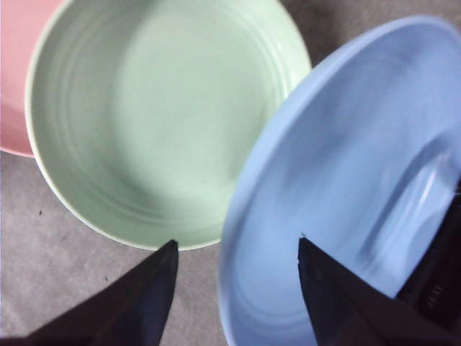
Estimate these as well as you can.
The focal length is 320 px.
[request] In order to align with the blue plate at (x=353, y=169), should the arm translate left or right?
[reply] right
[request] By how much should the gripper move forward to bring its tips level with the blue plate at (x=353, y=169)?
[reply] roughly 7.5 cm
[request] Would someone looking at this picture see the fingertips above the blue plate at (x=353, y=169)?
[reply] no
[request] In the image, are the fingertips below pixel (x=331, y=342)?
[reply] no
